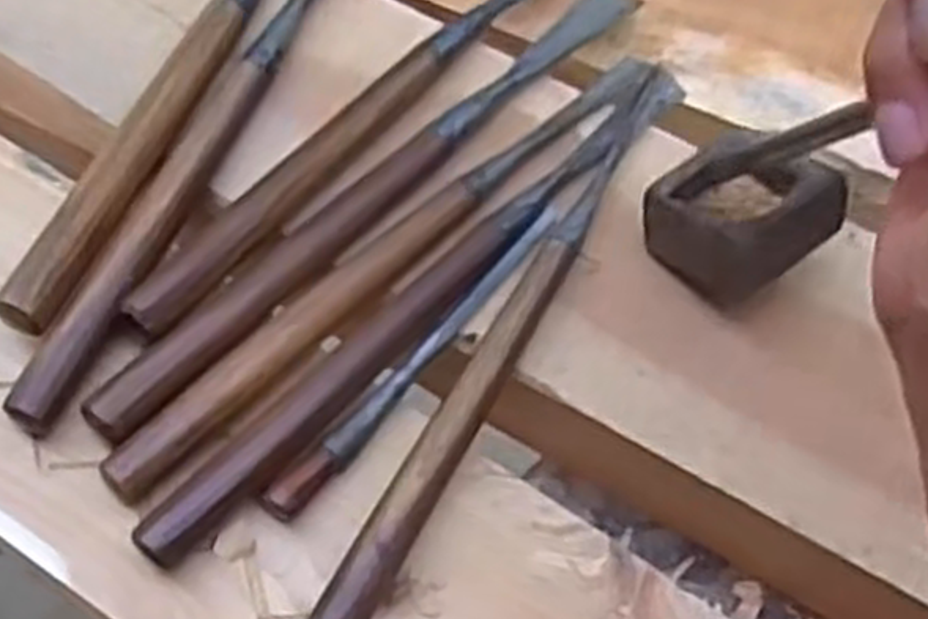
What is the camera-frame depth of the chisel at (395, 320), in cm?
41.3
